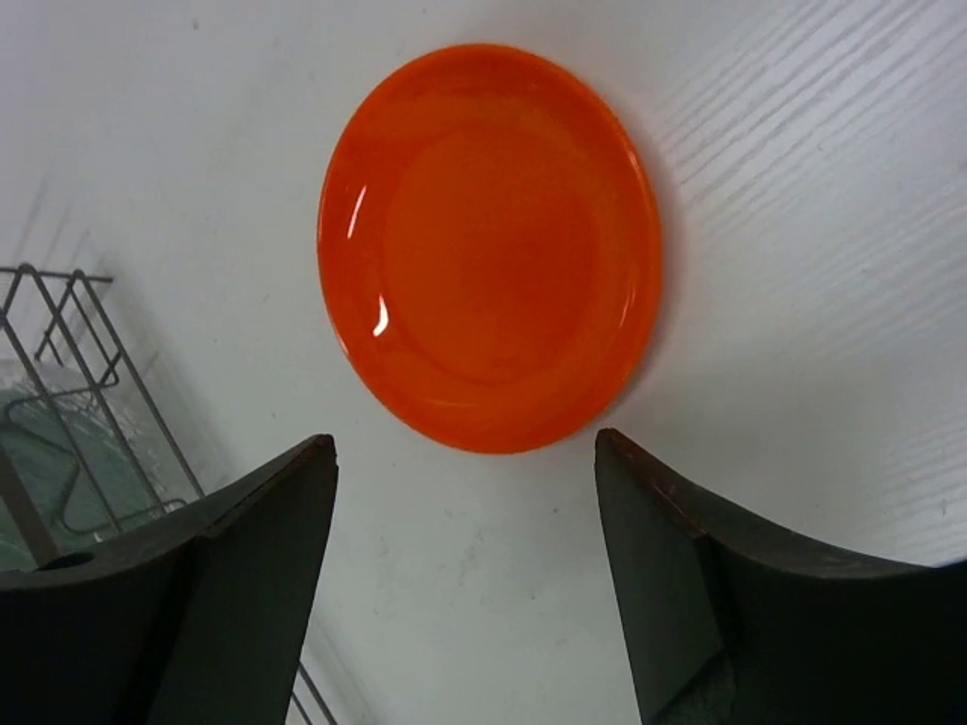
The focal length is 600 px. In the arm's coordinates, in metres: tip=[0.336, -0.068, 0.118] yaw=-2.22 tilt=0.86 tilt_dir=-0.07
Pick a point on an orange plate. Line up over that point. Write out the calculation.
Orange plate: at (491, 233)
Spot straight below the gripper: (591, 384)
Offset right in the picture ≈ -0.043 m
Offset up in the picture ≈ 0.054 m
Picture right, in the arm's axes = (cos(yaw), sin(yaw)) = (cos(-2.22), sin(-2.22)) = (-0.605, -0.797)
Picture up, in the arm's axes = (-sin(yaw), cos(yaw)) = (0.797, -0.605)
Move = offset right × picture right + offset up × picture up = -0.043 × (-0.605, -0.797) + 0.054 × (0.797, -0.605) = (0.069, 0.002) m
Target = tip + move = (0.336, -0.068) + (0.069, 0.002) = (0.405, -0.066) m
Distance to move = √(0.069² + 0.002²) = 0.069 m
Already lined up (within 0.02 m)? 0.069 ≥ 0.02, so no
